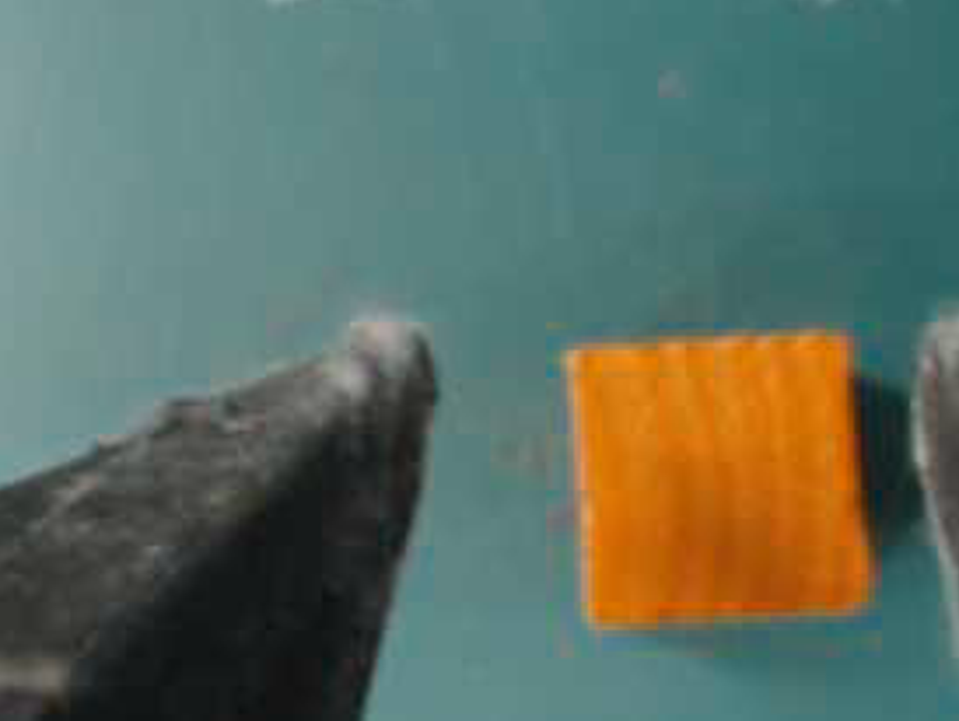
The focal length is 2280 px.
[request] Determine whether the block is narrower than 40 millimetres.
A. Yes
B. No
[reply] A. Yes
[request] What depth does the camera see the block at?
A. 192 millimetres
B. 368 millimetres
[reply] A. 192 millimetres
